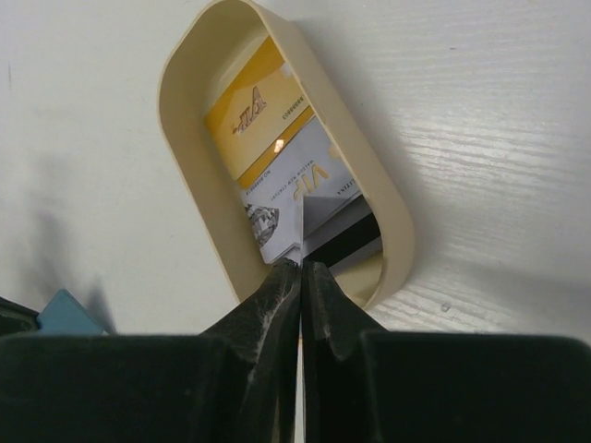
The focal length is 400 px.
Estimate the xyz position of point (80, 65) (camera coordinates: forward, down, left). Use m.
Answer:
(0.398, -0.155, 0.213)

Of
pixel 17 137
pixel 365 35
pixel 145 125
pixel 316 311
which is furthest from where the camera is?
pixel 17 137

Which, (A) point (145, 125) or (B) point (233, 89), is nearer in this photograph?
(B) point (233, 89)

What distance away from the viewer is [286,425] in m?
0.071

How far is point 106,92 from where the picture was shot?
373 mm

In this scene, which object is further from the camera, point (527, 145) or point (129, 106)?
point (129, 106)

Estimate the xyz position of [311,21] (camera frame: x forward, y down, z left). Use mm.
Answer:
(234, -118, -10)

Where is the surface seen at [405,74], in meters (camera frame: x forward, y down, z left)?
(0.202, -0.076, -0.057)

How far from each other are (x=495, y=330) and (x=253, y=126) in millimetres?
178

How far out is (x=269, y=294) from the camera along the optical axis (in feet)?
0.338

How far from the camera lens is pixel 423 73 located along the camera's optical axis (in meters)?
0.197

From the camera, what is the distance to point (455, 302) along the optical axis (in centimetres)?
19.6

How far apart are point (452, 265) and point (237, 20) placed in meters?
0.184

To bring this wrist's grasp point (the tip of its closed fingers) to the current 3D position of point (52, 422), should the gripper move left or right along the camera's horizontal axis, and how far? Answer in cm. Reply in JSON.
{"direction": "left", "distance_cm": 2.0}

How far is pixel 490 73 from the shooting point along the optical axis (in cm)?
17.9

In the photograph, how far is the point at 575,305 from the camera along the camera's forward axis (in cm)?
16.6

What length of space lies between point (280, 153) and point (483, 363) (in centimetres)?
21.6

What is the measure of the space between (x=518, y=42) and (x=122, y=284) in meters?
0.366

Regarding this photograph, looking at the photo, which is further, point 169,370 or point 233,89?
point 233,89

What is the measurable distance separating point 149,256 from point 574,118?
31.9cm

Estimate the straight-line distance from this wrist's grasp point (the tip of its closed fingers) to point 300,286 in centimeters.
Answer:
3.7

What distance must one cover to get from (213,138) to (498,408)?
265mm

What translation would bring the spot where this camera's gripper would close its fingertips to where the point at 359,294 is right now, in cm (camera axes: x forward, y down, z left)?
(6.0, 2.1, -3.2)

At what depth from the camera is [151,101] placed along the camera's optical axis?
0.334 metres

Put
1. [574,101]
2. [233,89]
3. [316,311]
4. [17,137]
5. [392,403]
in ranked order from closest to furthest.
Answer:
[392,403] < [316,311] < [574,101] < [233,89] < [17,137]

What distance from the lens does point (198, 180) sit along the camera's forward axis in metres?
0.250

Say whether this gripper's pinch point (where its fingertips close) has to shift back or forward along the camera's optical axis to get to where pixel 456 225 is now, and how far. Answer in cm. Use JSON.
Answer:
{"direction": "forward", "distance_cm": 4.4}
